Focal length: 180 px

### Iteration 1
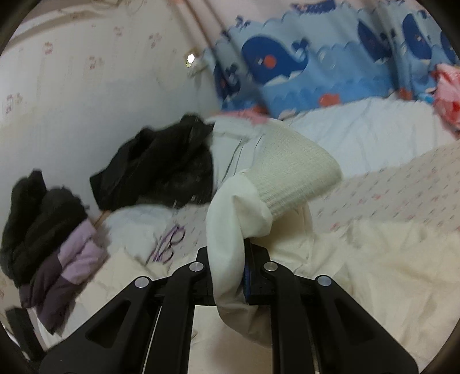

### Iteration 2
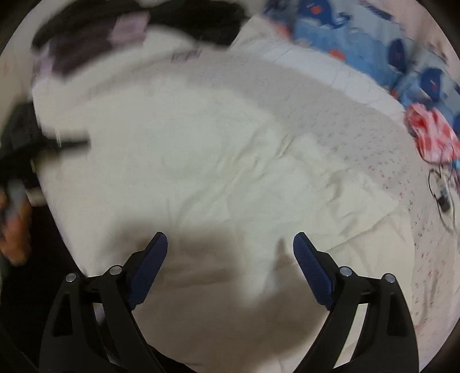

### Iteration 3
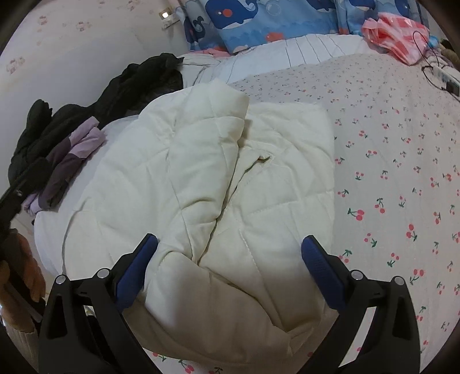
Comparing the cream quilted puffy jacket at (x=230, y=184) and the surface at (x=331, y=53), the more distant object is the surface at (x=331, y=53).
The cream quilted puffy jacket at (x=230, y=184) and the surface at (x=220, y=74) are 67.5 centimeters apart.
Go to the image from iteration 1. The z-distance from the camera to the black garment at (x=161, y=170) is 47.0 centimeters.
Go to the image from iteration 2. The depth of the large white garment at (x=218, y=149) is 24.6 centimeters.
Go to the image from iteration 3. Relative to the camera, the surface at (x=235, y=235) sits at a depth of 12.0 centimeters.
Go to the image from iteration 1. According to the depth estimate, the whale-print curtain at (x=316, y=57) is 49.3 centimeters from the camera.
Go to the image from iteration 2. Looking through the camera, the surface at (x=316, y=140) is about 28.9 centimeters away.
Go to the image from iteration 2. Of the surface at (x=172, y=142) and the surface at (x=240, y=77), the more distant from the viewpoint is the surface at (x=240, y=77).
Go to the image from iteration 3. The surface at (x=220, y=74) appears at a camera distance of 63.2 centimeters.
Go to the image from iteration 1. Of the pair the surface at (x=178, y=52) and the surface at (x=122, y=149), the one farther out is the surface at (x=178, y=52).
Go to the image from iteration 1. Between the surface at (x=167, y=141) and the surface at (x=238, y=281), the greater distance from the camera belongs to the surface at (x=167, y=141).
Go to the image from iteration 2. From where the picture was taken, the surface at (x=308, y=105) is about 37.2 centimeters away.
